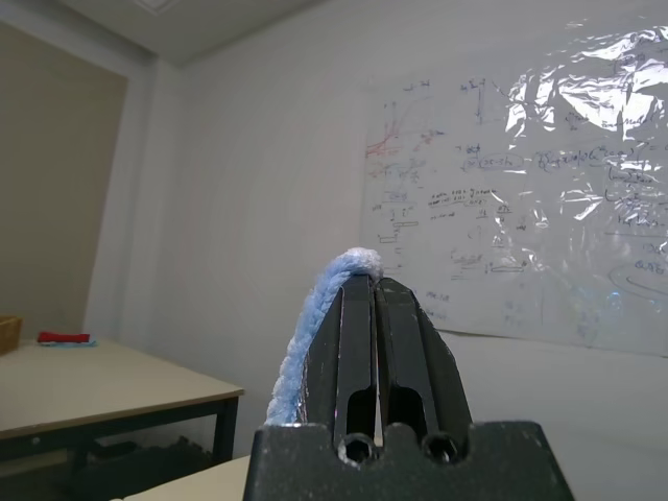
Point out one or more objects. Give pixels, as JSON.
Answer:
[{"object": "whiteboard", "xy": [543, 197]}]

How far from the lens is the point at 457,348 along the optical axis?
1.158 metres
